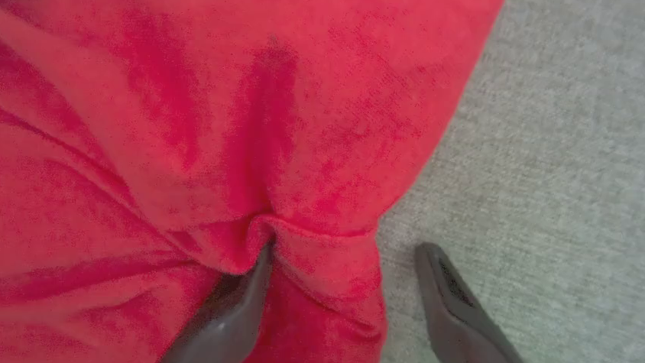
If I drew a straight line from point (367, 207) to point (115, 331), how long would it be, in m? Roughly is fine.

It's about 0.07 m.

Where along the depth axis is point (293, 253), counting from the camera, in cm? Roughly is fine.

I'd say 9 cm.

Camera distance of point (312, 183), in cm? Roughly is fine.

About 8 cm from the camera.

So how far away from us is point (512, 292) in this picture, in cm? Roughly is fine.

Around 9 cm.

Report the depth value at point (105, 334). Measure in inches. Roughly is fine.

4 in from the camera.

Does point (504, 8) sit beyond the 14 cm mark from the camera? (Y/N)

N.

